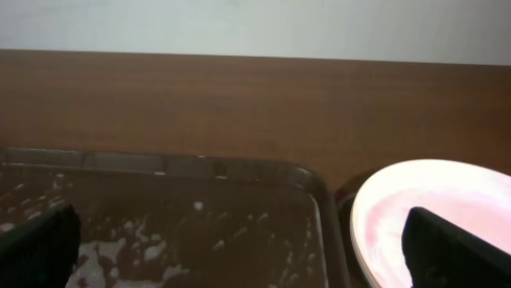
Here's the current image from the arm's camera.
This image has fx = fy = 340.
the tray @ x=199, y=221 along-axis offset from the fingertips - 15.7 centimetres
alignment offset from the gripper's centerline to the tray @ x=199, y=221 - Left by 3.7 centimetres, down by 15.4 centimetres
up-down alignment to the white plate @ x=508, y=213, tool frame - Down by 14.3 centimetres
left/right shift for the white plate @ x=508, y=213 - Right by 23.6 centimetres
